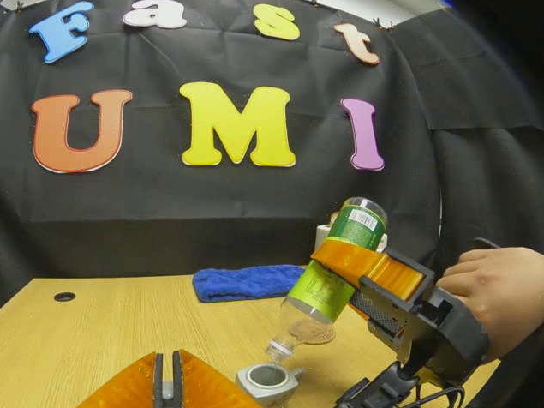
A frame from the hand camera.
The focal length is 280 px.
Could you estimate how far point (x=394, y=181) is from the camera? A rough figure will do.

98 cm or so.

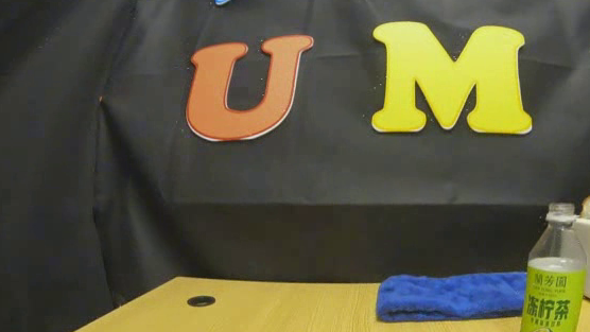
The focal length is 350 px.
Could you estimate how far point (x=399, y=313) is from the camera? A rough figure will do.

42 cm or so.

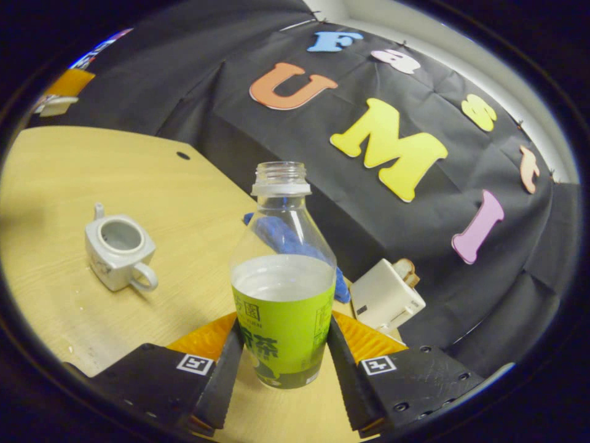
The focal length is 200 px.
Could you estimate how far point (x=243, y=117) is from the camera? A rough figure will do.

68 cm or so.

